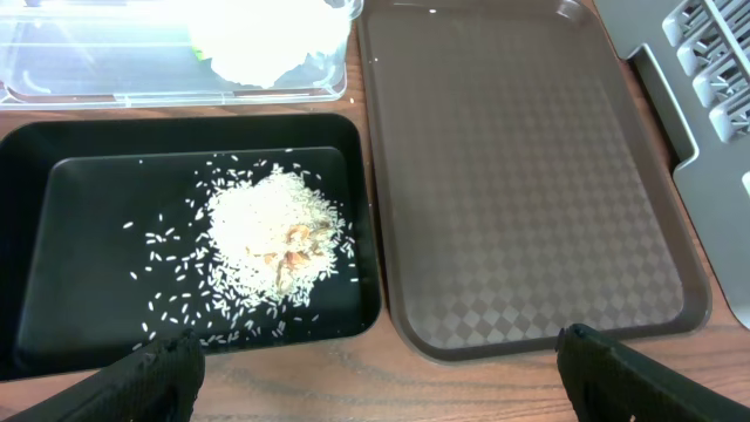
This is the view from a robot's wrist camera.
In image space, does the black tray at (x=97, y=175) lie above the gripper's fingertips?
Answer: yes
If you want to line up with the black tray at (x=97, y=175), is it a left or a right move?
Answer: left
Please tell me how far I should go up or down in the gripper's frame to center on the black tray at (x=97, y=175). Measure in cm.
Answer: down by 4
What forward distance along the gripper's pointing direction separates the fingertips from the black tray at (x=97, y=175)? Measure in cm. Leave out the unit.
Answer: 23
